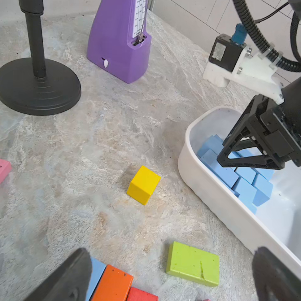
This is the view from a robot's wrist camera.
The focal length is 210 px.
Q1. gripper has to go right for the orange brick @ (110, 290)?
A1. No.

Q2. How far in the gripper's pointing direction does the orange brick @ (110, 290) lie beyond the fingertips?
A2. 1.9 inches.

